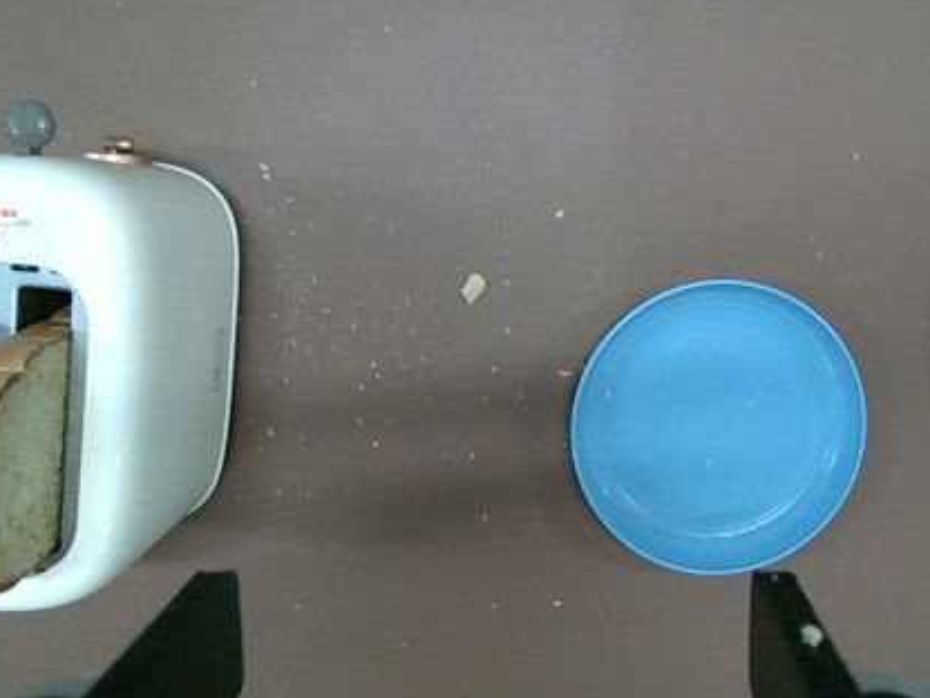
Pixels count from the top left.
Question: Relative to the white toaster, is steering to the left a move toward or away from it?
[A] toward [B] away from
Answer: [A] toward

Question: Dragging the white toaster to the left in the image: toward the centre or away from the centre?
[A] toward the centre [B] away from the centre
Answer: [B] away from the centre

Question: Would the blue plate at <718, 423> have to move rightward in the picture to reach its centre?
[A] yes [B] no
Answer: [B] no

